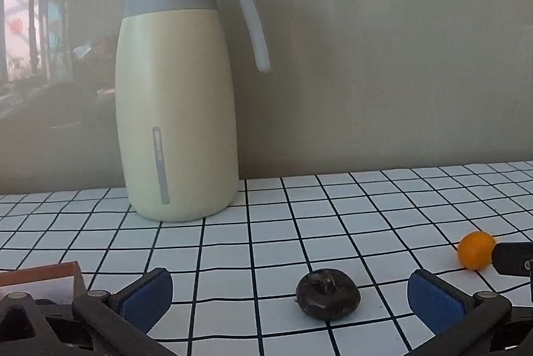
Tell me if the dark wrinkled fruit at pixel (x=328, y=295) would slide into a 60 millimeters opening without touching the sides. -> Yes
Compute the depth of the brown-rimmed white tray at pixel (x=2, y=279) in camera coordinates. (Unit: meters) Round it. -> Approximately 0.19 meters
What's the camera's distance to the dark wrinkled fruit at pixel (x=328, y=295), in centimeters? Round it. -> Approximately 23 centimeters
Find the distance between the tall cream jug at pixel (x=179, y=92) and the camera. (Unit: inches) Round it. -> Approximately 13 inches
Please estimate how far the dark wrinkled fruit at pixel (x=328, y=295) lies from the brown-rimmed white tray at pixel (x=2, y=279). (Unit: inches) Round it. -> Approximately 9 inches
